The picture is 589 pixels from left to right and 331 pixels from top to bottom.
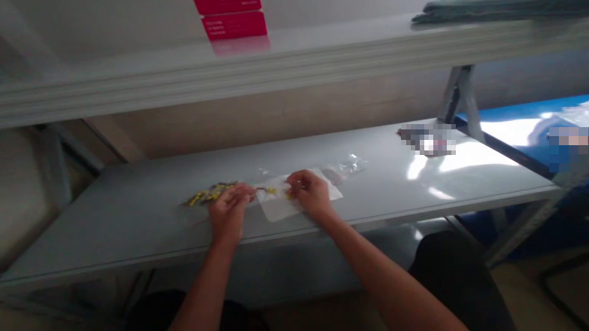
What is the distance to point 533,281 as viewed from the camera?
0.912 meters

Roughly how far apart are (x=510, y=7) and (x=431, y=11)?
7.4 cm

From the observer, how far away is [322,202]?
1.572ft

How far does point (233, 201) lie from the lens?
540 millimetres

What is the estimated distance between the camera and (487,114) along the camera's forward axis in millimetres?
708

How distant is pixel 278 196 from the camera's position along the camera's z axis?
1.885 feet

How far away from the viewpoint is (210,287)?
1.299 ft

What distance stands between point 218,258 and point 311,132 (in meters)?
0.694

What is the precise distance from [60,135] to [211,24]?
2.081 ft

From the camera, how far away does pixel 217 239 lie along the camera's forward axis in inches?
17.90

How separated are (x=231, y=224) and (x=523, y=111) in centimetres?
93.9

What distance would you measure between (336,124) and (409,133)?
315mm

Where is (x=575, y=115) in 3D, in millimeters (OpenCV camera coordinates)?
(850, -200, 681)

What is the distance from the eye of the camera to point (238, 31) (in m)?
0.370

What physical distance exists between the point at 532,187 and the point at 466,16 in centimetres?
51.8

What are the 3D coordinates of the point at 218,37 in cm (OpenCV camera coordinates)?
(-13.5, -29.8, 37.3)

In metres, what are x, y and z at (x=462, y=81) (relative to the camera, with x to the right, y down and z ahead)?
(0.493, -0.324, 0.639)

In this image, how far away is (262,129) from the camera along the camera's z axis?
93.5 centimetres
